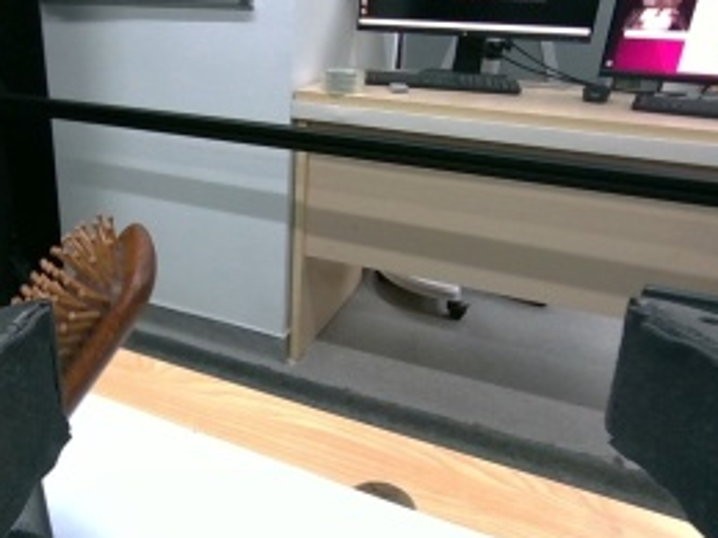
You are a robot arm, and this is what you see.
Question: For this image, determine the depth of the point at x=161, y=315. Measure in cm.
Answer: 176.3 cm

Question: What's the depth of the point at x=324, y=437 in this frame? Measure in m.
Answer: 0.491 m

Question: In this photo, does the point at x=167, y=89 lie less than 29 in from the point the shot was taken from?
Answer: No

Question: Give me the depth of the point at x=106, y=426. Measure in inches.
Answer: 17.5 in

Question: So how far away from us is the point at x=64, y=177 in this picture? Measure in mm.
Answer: 1678 mm

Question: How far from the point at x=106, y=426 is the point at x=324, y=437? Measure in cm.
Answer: 17.5 cm

